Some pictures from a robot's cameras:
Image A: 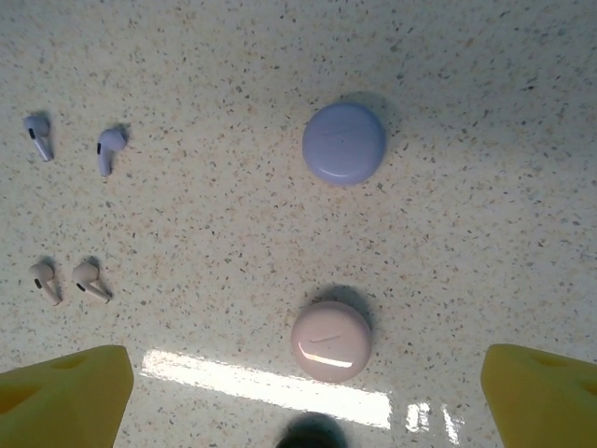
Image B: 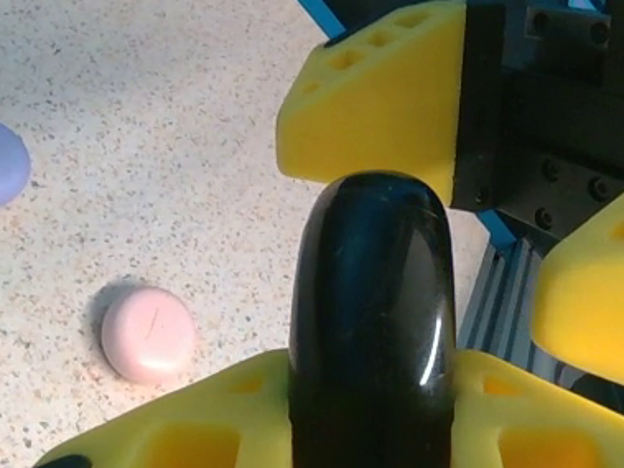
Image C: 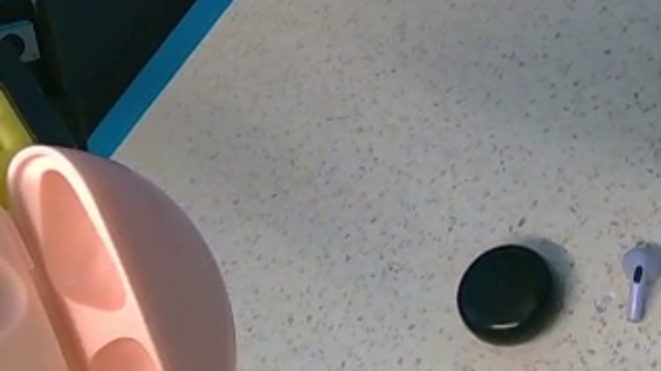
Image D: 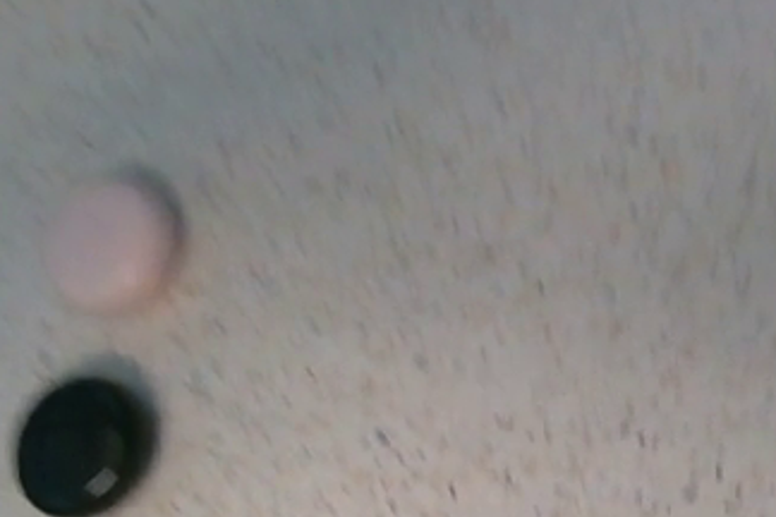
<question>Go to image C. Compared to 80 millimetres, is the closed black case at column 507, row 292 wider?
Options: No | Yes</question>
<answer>No</answer>
